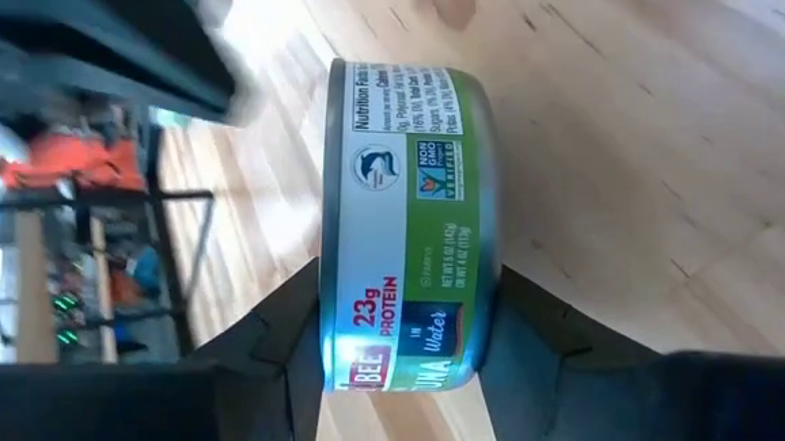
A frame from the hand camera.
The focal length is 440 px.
| the green-labelled tuna tin at (410, 238) width (real) | 0.031 metres |
| the green-labelled tuna tin at (410, 238) tip-to-tip length | 0.069 metres |
